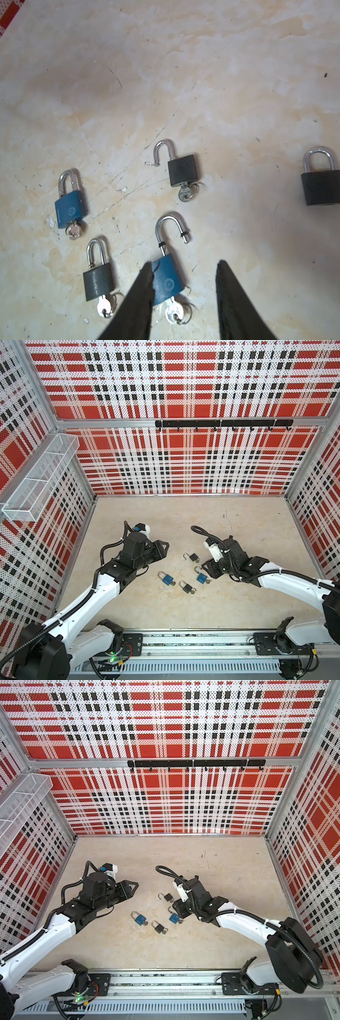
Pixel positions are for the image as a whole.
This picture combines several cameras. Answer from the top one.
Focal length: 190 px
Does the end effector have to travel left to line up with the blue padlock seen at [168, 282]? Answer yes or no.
Yes.

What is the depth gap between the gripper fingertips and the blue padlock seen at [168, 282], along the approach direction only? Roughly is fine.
6cm along the approach axis.

